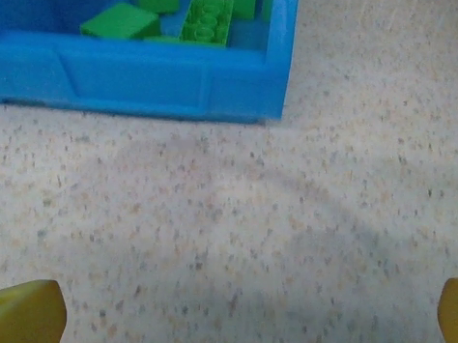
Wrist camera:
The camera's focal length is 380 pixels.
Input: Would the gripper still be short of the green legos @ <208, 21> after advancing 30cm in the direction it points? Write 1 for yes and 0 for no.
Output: 0
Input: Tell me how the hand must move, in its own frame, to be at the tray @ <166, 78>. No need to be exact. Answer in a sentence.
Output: It needs 4cm to the left, 3cm up and 11cm forward.
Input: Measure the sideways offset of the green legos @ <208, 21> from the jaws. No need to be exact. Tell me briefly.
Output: 3cm to the left, approximately.
